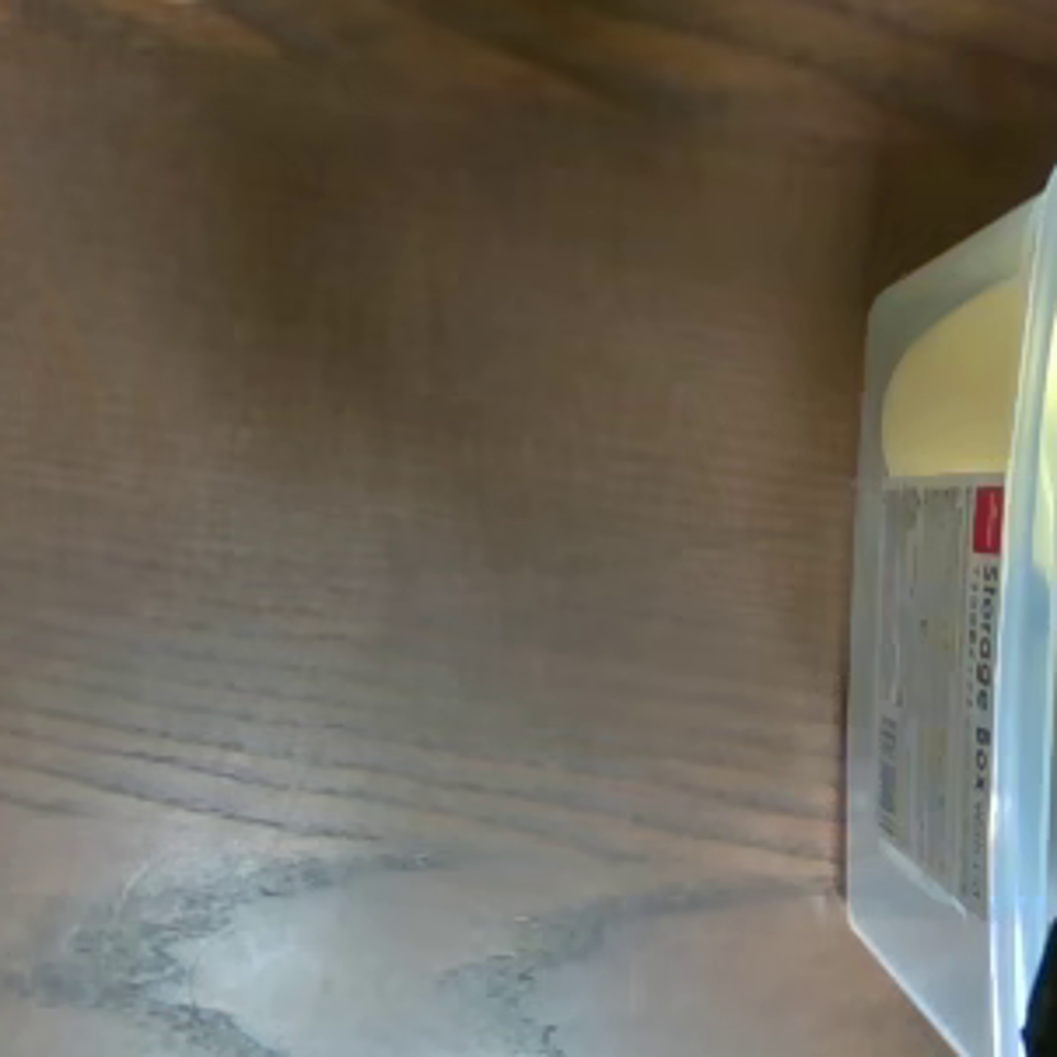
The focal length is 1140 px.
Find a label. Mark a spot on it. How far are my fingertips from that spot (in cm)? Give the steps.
Where the fingertips would meet: at (456, 980), depth ≈ 9.5 cm
Label: at (936, 554), depth ≈ 22.5 cm
Forward = object depth − fingertip depth = 22.5 − 9.5 = 13.0 cm
Right of the fingertips ≈ 9.4 cm
Down from the fingertips ≈ -3.8 cm
Straight-line distance = √(forward² + right² + down²) = √(13.0² + 9.4² + (-3.8)²) = 16.5 cm
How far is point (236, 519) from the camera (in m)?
0.266
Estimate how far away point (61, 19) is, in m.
0.254
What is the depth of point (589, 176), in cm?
26.7
